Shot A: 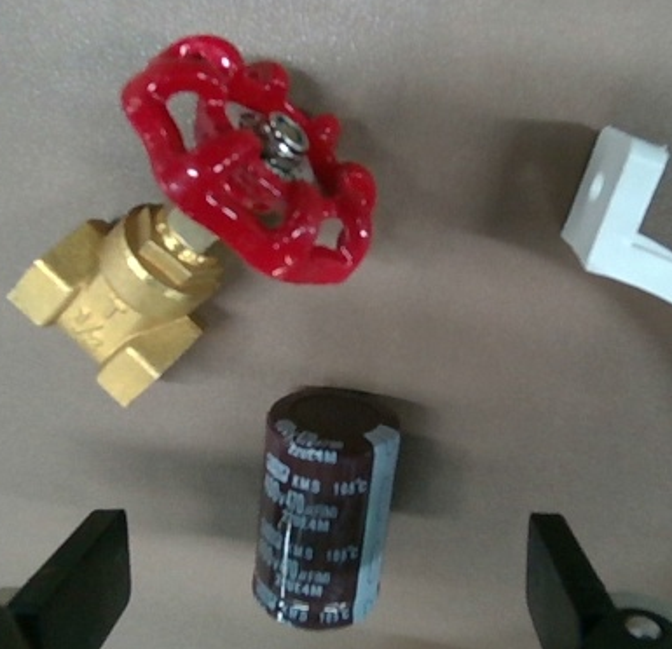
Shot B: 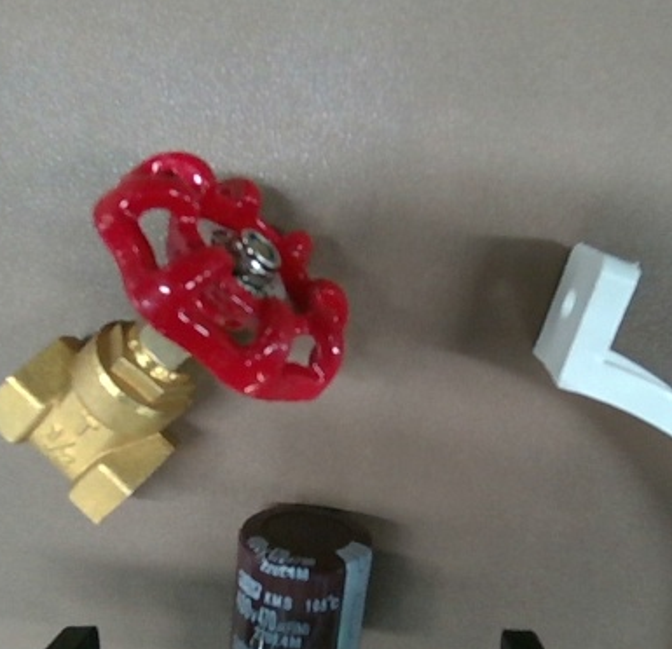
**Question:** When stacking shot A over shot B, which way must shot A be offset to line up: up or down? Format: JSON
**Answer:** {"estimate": "down"}

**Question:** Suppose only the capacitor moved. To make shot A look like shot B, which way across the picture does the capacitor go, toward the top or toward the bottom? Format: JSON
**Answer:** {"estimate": "toward the bottom"}

